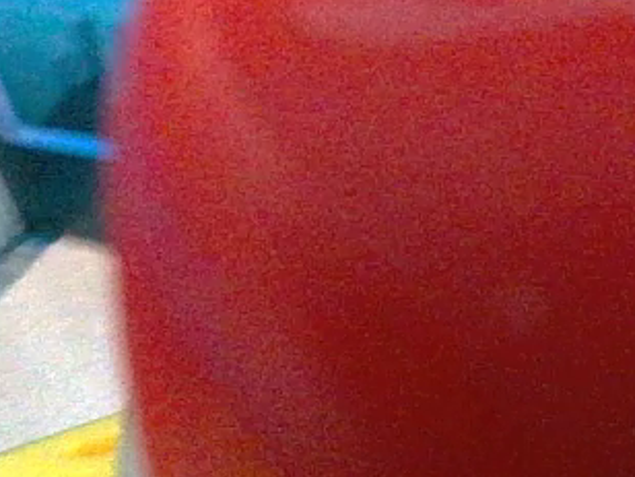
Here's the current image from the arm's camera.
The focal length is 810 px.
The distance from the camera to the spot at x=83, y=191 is 90.2 centimeters.
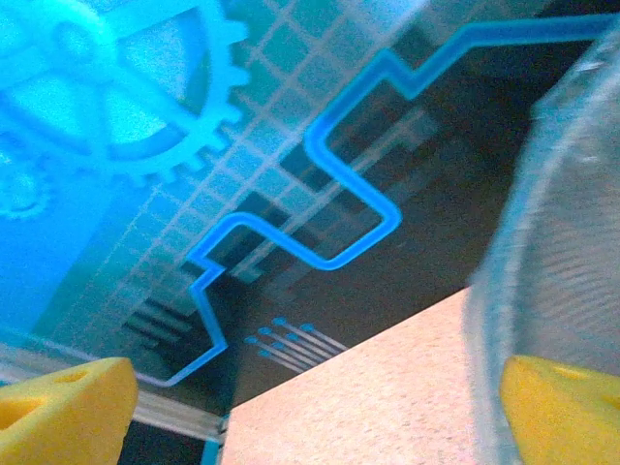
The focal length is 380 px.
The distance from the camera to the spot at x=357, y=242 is 44.7 centimeters.
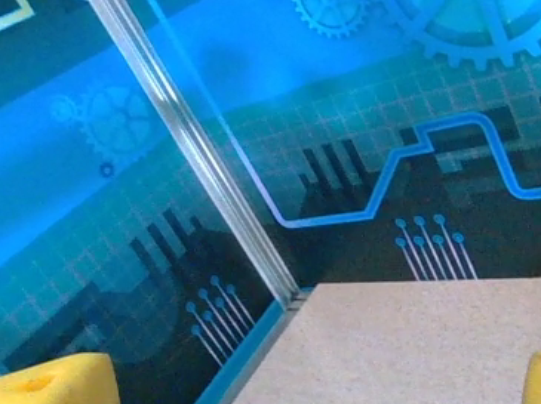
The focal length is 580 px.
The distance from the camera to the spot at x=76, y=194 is 96.2 centimeters.
